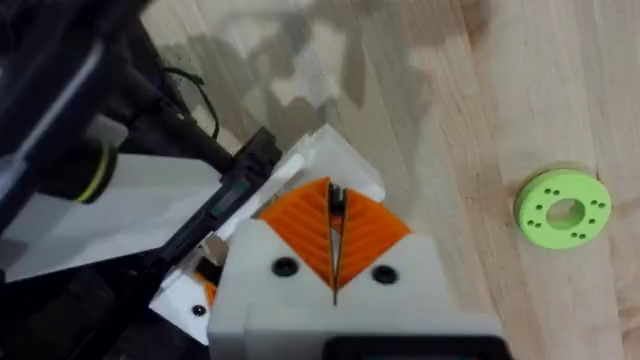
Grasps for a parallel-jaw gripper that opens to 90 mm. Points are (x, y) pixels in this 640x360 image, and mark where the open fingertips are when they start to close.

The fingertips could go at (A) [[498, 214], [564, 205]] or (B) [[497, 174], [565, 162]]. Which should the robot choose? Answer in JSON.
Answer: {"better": "A", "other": "finger_hits_object"}

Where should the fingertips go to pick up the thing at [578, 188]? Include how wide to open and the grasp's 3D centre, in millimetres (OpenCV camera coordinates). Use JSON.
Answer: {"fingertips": [[516, 238], [556, 206]], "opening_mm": 53, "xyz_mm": [231, 53, 399]}

